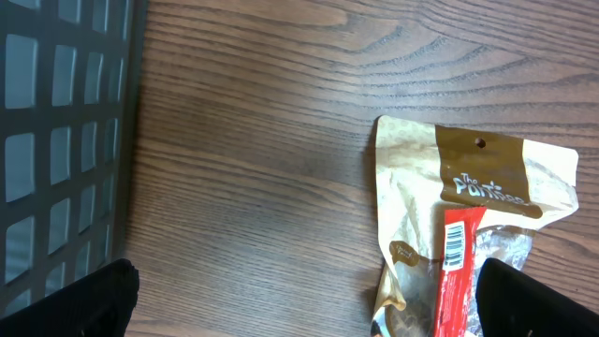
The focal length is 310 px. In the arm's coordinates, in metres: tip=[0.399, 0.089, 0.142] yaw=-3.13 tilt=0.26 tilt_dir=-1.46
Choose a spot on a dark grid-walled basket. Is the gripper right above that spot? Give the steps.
Dark grid-walled basket: at (71, 38)
Going straight down, the gripper lands at: (304, 174)
Gap right in the image ≈ -0.106 m
Gap up in the image ≈ 0.082 m
Image right, in the arm's axes = (cos(yaw), sin(yaw)) = (cos(-3.13), sin(-3.13)) = (-1.000, -0.012)
Image up, in the arm's axes = (-sin(yaw), cos(yaw)) = (0.012, -1.000)
Move = gap right × image right + gap up × image up = -0.106 × (-1.000, -0.012) + 0.082 × (0.012, -1.000) = (0.107, -0.081) m
Goal = tip + move = (0.399, 0.089) + (0.107, -0.081) = (0.506, 0.008) m
Distance to move = √(0.107² + (-0.081)²) = 0.134 m
Lined up (within 0.02 m)? 0.134 ≥ 0.02, so no
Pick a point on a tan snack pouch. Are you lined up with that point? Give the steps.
Tan snack pouch: at (447, 168)
Going straight down, the gripper lands at: (304, 174)
Gap right in the image ≈ 0.101 m
Gap up in the image ≈ 0.012 m
Image right, in the arm's axes = (cos(yaw), sin(yaw)) = (cos(-3.13), sin(-3.13)) = (-1.000, -0.012)
Image up, in the arm's axes = (-sin(yaw), cos(yaw)) = (0.012, -1.000)
Move = gap right × image right + gap up × image up = 0.101 × (-1.000, -0.012) + 0.012 × (0.012, -1.000) = (-0.101, -0.013) m
Goal = tip + move = (0.399, 0.089) + (-0.101, -0.013) = (0.298, 0.076) m
Distance to move = √((-0.101)² + (-0.013)²) = 0.102 m
Lined up (within 0.02 m)? 0.102 ≥ 0.02, so no
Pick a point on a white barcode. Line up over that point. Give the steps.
White barcode: at (454, 229)
Going straight down, the gripper lands at: (304, 174)
Gap right in the image ≈ 0.101 m
Gap up in the image ≈ -0.027 m
Image right, in the arm's axes = (cos(yaw), sin(yaw)) = (cos(-3.13), sin(-3.13)) = (-1.000, -0.012)
Image up, in the arm's axes = (-sin(yaw), cos(yaw)) = (0.012, -1.000)
Move = gap right × image right + gap up × image up = 0.101 × (-1.000, -0.012) + (-0.027) × (0.012, -1.000) = (-0.101, 0.026) m
Goal = tip + move = (0.399, 0.089) + (-0.101, 0.026) = (0.298, 0.115) m
Distance to move = √((-0.101)² + 0.026²) = 0.104 m
Lined up before the move (within 0.02 m)? 0.104 ≥ 0.02, so no
